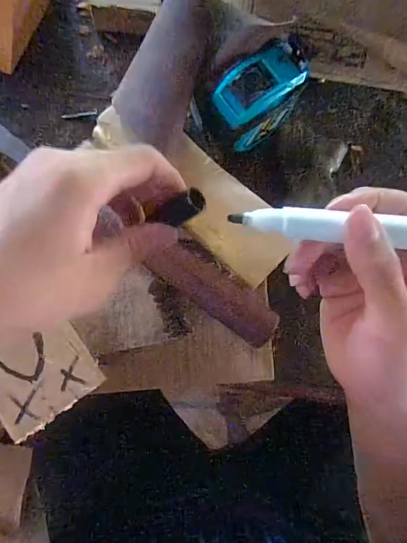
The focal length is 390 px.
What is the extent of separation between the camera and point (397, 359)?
0.627 ft

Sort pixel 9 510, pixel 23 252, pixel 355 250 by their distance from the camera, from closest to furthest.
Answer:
pixel 23 252, pixel 355 250, pixel 9 510

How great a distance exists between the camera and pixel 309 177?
0.335m

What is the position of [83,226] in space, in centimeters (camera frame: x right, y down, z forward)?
(-5.2, -2.0, 17.0)

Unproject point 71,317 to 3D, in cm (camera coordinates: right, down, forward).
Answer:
(-6.0, 2.1, 17.8)

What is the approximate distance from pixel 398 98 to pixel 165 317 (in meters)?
0.291

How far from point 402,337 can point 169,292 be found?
0.159 m

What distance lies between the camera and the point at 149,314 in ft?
0.936

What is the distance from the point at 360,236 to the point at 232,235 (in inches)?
4.51

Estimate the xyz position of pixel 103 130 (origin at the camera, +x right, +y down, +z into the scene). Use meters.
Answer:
(-0.076, -0.108, 0.299)

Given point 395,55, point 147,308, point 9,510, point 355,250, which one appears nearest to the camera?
point 355,250

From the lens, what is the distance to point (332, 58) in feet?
1.064

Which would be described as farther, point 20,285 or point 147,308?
point 147,308

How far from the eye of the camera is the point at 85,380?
24.6cm

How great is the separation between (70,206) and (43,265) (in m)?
0.027

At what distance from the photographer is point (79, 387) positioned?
24.4 cm

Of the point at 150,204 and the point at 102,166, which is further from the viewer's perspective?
the point at 150,204

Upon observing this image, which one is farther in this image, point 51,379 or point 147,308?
point 147,308

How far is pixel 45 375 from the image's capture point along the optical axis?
24.2 cm

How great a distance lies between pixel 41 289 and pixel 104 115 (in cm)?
18.1

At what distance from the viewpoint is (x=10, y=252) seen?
15.8 cm

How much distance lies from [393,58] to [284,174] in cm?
12.3

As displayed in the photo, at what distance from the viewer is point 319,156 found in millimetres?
329
